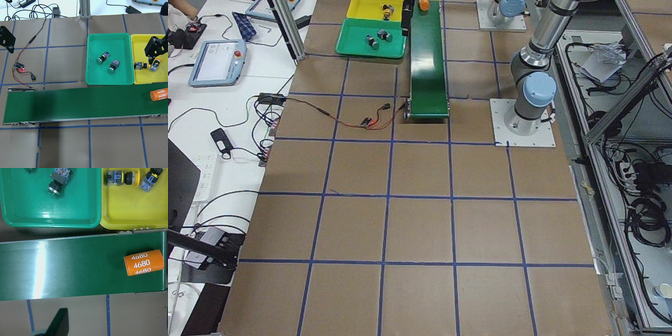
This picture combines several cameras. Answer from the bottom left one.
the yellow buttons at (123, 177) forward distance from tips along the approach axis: 23.4 cm.
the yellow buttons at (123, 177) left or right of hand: Right.
